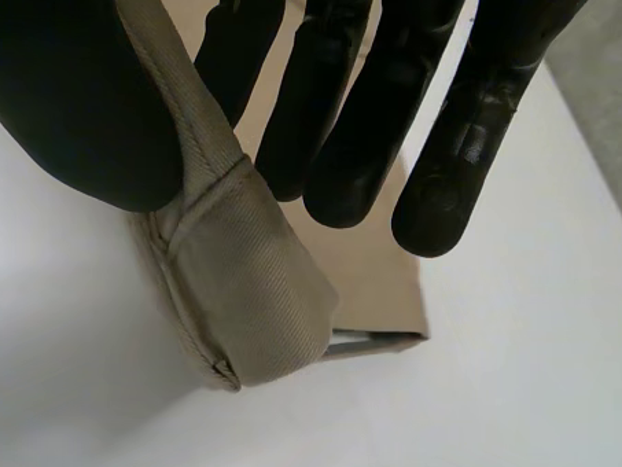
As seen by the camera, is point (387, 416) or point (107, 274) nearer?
point (107, 274)

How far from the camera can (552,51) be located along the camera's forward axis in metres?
0.764

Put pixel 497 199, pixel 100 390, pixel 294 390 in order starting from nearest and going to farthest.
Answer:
pixel 100 390, pixel 294 390, pixel 497 199

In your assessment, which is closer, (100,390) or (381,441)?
(100,390)

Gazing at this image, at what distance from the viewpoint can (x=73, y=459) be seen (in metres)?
0.246

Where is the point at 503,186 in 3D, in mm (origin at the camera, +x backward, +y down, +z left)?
(-570, -48, -195)

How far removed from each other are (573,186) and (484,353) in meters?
0.327

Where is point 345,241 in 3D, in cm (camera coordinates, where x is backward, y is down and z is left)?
(-40.4, 0.6, -2.5)

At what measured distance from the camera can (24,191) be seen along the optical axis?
271 mm

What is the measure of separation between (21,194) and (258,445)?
0.624 feet

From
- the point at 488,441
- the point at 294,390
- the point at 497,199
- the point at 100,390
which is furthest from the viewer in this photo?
the point at 497,199

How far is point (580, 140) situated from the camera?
0.745 metres

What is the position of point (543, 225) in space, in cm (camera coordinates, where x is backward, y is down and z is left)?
(-58.9, -0.8, -24.2)

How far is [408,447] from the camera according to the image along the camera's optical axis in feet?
1.211

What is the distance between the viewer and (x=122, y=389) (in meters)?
0.270

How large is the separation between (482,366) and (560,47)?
0.511m

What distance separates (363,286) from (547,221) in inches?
11.76

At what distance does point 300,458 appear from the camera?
1.042 ft

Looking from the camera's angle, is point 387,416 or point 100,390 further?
point 387,416

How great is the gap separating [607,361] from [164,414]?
47.8 centimetres

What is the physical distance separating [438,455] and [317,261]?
6.24 inches

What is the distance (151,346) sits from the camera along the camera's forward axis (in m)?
0.285

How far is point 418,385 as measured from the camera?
395 millimetres
